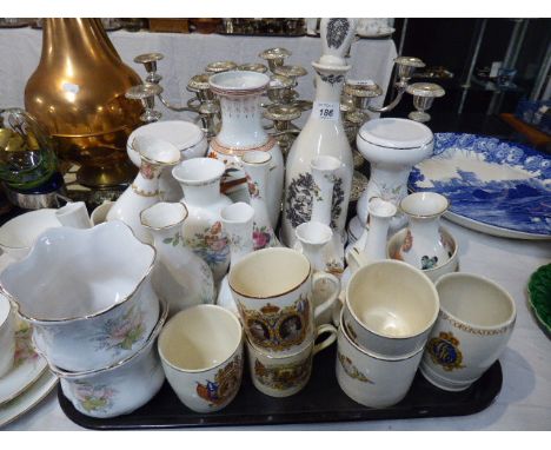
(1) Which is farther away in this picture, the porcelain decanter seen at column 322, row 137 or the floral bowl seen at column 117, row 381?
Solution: the porcelain decanter
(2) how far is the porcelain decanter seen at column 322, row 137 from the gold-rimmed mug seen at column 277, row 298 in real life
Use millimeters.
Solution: 235 millimeters
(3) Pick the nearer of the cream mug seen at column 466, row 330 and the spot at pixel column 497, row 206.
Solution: the cream mug seen at column 466, row 330
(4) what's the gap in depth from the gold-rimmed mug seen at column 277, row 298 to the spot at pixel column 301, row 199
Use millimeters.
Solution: 182 millimeters
